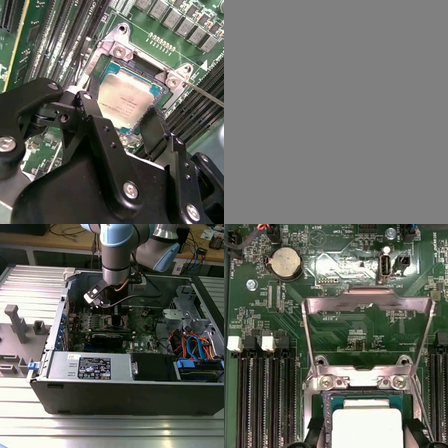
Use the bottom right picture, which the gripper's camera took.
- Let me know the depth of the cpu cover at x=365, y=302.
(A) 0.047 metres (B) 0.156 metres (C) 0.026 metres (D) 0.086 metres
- B
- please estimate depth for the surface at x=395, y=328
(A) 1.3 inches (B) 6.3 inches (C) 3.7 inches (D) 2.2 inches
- B
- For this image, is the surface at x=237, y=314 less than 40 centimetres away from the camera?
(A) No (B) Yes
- B
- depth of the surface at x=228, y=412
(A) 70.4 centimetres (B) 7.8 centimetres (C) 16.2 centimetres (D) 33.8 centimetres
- C
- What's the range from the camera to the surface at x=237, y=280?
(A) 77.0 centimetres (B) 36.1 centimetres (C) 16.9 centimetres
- C
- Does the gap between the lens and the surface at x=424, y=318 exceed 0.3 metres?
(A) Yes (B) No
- B
